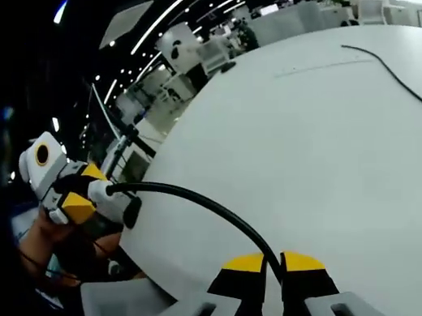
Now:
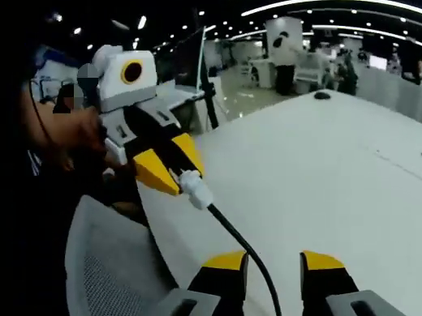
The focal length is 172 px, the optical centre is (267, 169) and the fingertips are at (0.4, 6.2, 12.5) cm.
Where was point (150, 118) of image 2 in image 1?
[69, 176]
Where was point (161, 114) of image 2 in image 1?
[74, 167]
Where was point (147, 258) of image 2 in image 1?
[159, 304]
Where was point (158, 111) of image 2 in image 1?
[72, 167]
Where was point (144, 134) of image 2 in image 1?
[66, 187]
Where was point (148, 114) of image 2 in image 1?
[68, 175]
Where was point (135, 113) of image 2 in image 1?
[60, 182]
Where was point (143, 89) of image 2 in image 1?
[56, 161]
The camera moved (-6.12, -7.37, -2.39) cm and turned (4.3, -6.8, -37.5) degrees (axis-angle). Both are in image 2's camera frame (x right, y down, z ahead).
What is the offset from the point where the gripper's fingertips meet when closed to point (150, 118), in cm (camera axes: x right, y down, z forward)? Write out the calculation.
Match in image 1: (69, 176)
Lens distortion: too large to triangulate
Depth by eye ≈ 15.3 cm
Right of the camera ≈ -13.0 cm
Down from the camera ≈ -5.7 cm
Offset = (right, down, depth) - fingertips = (-13.0, -5.7, 15.3) - (0.4, 6.2, 12.5) = (-13.4, -11.9, 2.8) cm
Between the fingers? no
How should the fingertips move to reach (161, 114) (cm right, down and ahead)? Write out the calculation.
Match in image 1: (74, 167)
Lens distortion: too large to triangulate
Depth by eye ≈ 16.4 cm
Right of the camera ≈ -12.2 cm
Down from the camera ≈ -6.3 cm
Offset = (right, down, depth) - fingertips = (-12.2, -6.3, 16.4) - (0.4, 6.2, 12.5) = (-12.6, -12.5, 3.9) cm
Between the fingers? no
